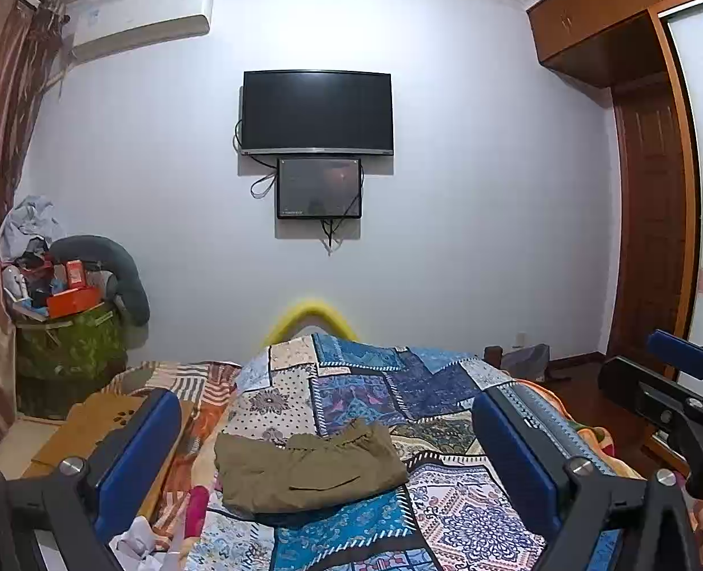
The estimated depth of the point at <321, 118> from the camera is 152.7 centimetres.
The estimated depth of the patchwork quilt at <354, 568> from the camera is 31.2 centimetres.
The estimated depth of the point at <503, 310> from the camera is 195.5 centimetres.
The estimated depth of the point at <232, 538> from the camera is 40.6 centimetres.
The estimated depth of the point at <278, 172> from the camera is 153.8 centimetres.
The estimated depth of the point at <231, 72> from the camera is 147.4 centimetres.
